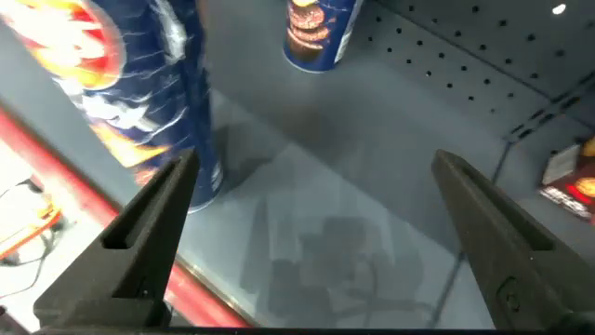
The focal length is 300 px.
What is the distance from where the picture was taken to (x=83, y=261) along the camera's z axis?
69 millimetres

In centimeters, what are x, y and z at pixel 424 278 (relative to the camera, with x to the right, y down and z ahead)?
(10.5, 9.0, 24.7)

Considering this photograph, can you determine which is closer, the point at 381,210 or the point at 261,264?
the point at 261,264

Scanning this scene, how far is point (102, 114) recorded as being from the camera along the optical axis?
11.5 centimetres

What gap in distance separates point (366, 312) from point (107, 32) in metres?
0.228

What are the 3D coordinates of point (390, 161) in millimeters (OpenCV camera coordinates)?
(94, -8, 300)

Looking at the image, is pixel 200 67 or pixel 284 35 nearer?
pixel 200 67

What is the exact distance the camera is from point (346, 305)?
0.736 ft

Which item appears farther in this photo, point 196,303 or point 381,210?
point 381,210

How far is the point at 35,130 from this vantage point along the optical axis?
258 mm

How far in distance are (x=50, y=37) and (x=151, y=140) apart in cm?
5.3

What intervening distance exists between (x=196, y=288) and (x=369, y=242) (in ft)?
0.459

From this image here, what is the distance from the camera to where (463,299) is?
9.59 inches

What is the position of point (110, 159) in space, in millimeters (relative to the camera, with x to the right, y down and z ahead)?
(-158, -9, 255)

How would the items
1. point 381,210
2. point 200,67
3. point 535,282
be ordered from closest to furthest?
point 535,282
point 200,67
point 381,210

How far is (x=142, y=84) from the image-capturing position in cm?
10.6

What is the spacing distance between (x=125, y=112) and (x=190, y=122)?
28 millimetres

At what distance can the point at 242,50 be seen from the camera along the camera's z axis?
0.340m

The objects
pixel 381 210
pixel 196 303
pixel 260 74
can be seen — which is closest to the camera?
pixel 196 303

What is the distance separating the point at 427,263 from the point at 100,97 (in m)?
0.255

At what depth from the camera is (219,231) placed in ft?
0.775

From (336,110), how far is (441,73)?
120 millimetres

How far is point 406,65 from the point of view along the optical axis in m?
0.337
